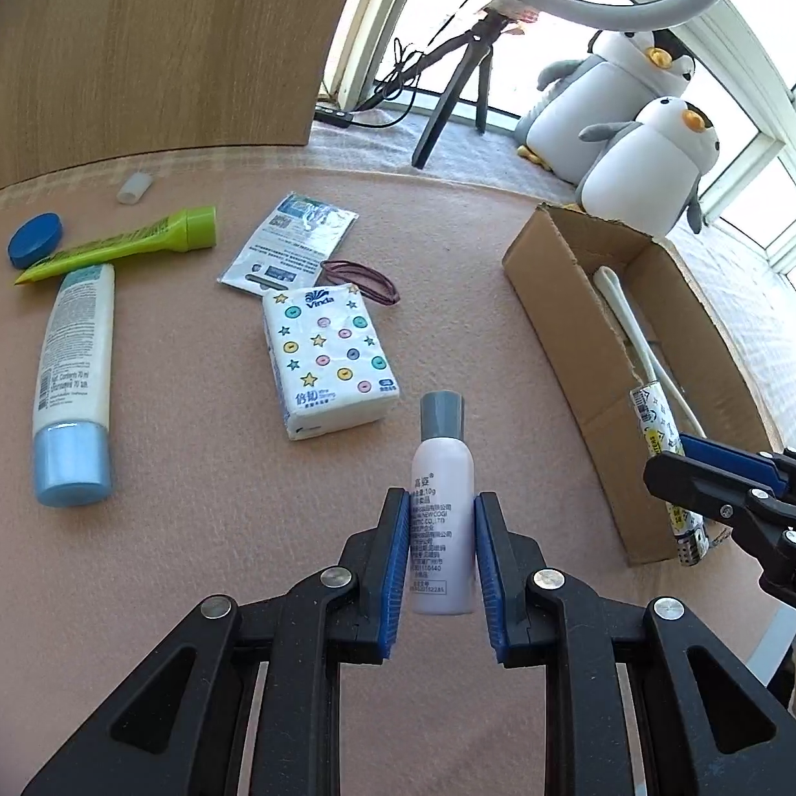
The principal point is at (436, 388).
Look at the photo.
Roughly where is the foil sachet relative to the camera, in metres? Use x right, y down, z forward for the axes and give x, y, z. (-0.098, -0.102, 0.234)
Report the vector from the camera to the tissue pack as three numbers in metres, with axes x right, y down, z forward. (-0.053, -0.015, 0.180)
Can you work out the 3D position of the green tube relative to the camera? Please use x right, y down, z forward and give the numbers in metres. (-0.186, -0.091, 0.171)
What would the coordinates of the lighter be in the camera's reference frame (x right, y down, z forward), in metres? (0.090, 0.011, 0.150)
